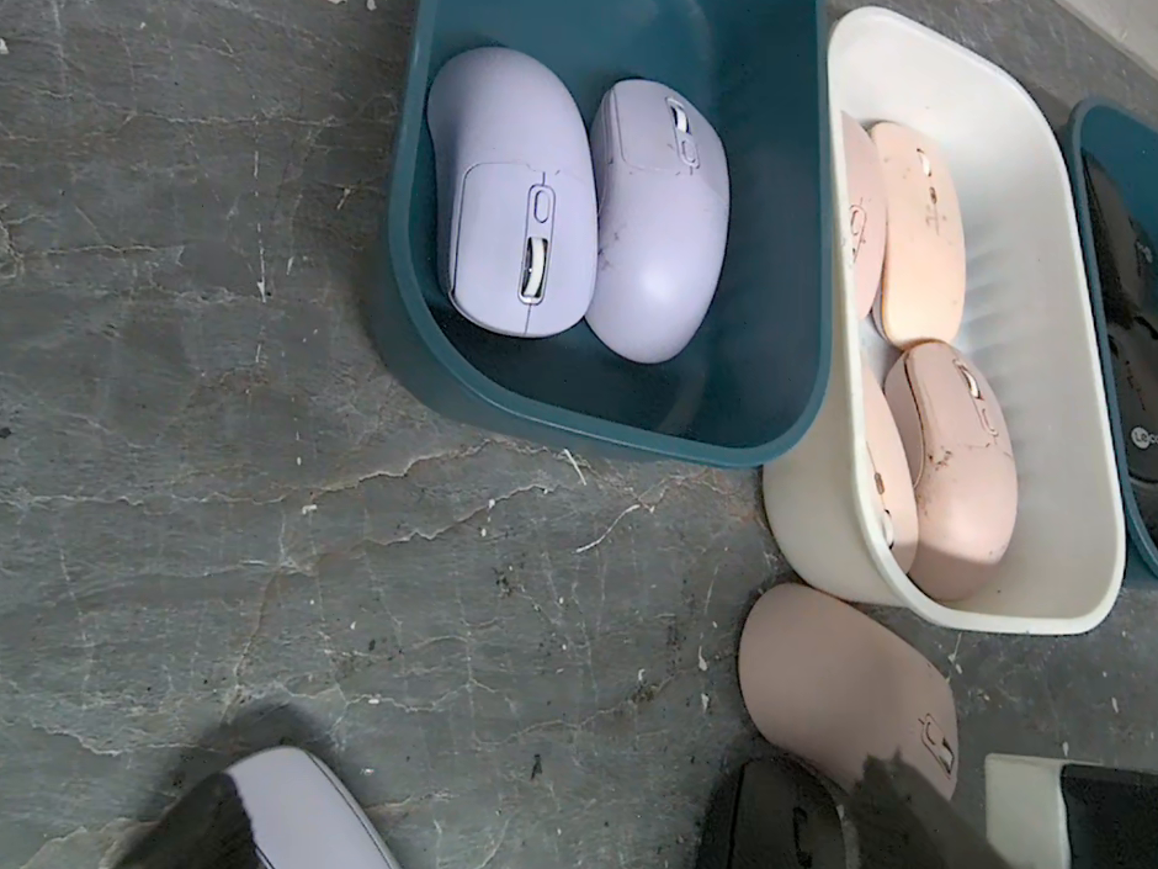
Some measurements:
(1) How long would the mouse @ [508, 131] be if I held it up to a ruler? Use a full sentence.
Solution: Lengthwise, the mouse @ [508, 131] comes in at around 10.2 centimetres.
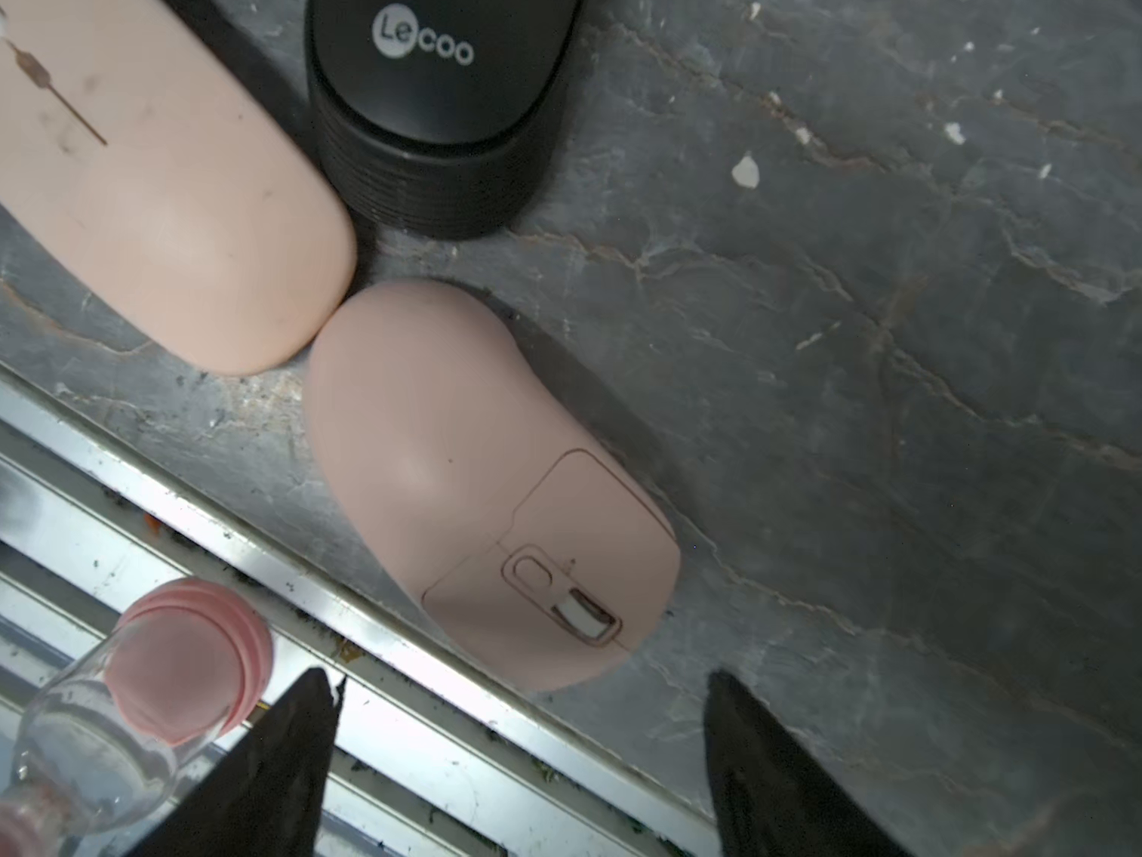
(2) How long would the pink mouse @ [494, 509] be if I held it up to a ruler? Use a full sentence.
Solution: Lengthwise, the pink mouse @ [494, 509] comes in at around 10.9 centimetres.
